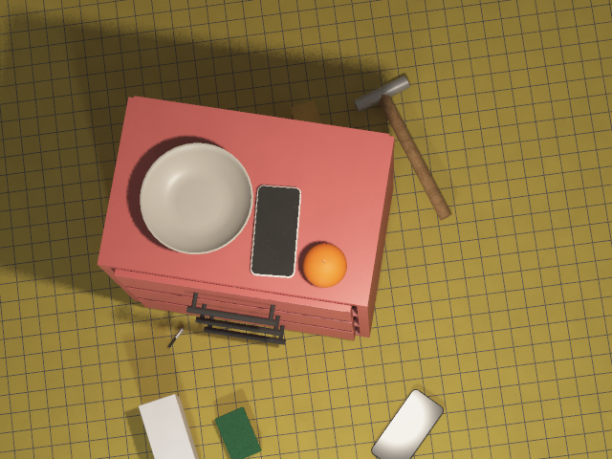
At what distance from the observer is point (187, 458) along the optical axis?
10.372 feet

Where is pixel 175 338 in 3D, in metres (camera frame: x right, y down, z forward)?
(-0.248, 0.206, 3.276)

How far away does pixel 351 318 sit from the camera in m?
2.936

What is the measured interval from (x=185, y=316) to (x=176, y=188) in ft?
1.547

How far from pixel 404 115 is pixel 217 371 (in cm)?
61.3

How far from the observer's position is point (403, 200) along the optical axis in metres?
3.310

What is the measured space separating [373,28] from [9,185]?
774 mm

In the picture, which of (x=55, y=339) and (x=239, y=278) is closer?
(x=239, y=278)

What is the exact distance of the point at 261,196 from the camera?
2.867m

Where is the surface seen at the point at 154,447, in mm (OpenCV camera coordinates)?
(-279, 400, 3168)

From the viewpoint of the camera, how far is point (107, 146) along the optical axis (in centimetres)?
335.6

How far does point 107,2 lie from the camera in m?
3.408

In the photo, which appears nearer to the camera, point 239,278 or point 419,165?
point 239,278

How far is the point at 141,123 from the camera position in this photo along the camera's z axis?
290.7cm

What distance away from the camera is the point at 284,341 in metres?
3.186

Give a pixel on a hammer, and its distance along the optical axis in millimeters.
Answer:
(404, 139), 3305 millimeters

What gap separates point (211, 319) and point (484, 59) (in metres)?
0.769
